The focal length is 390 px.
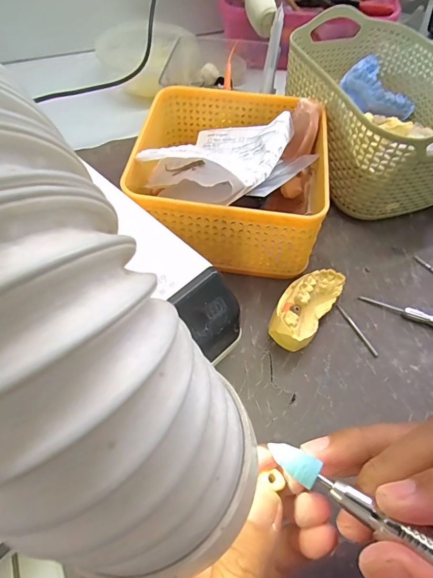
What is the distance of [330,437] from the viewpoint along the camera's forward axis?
5.95 inches

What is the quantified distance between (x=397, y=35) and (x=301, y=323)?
0.282m

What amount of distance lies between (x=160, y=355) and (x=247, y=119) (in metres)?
0.292

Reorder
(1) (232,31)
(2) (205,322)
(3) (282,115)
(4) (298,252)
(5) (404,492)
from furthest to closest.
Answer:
(1) (232,31) > (3) (282,115) > (4) (298,252) > (2) (205,322) > (5) (404,492)

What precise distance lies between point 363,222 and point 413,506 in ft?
0.795

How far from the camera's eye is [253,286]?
281 millimetres

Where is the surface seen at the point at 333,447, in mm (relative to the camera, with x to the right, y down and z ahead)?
(44, 60, 148)

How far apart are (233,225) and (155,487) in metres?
0.189

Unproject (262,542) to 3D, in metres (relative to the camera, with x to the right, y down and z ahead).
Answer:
(0.016, 0.088, 0.136)

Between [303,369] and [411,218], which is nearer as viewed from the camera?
[303,369]

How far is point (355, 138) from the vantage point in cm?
27.0

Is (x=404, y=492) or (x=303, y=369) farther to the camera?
(x=303, y=369)

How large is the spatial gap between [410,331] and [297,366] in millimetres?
84

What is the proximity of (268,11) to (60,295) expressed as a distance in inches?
15.35

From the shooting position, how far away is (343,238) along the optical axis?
1.014 feet

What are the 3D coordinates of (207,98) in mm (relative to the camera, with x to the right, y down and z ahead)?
(-7, -152, 313)

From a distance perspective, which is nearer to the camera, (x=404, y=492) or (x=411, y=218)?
(x=404, y=492)

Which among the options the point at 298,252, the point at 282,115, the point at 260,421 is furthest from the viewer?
the point at 282,115

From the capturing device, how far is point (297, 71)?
12.60 inches

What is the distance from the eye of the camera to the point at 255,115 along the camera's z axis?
0.316 meters

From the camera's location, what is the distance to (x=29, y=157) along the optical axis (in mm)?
73

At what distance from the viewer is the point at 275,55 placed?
1.167 feet

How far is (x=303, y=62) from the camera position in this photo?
0.307 metres
